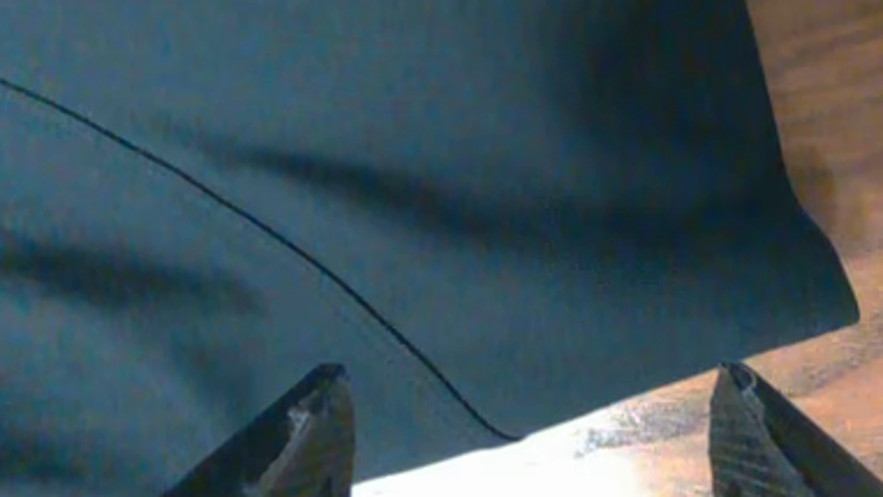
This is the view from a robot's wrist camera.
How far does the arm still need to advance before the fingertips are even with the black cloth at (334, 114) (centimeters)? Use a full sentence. The approach-axis offset between the TCP and the black cloth at (334, 114) is 8.5 centimeters.
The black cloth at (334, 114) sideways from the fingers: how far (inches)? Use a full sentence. Measured sideways from the fingers, the position of the black cloth at (334, 114) is 1.7 inches left.
